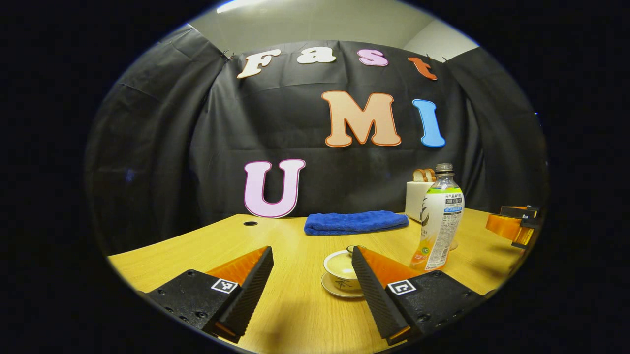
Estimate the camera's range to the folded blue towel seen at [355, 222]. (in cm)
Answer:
50
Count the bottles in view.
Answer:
One
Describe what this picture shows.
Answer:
A fisheye view shows a gripper's two jaws over a wooden table with a cup, a bottle, a blue towel and a toaster, in front of a black curtain with colourful letters.
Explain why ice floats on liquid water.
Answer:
Ice is less dense than liquid water because water expands as it freezes.
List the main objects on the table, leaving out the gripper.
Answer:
Bottle, cup on a saucer, towel, toaster with bread
